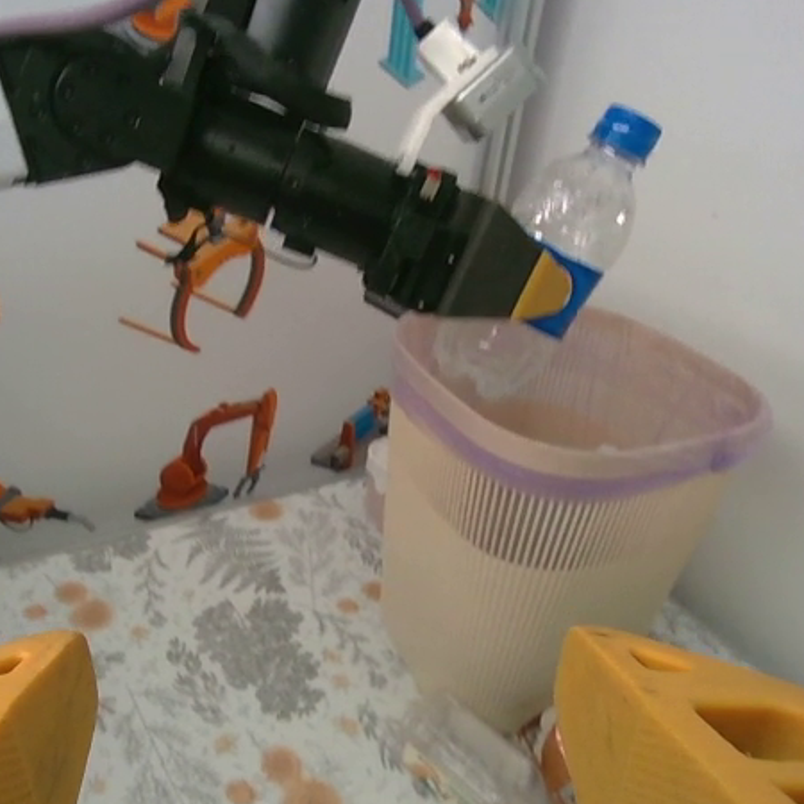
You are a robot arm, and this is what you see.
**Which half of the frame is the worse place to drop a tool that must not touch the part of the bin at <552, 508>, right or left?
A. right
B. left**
A. right

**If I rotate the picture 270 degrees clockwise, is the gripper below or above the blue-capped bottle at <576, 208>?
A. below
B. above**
A. below

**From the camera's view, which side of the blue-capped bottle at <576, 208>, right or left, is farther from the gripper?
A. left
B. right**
B. right

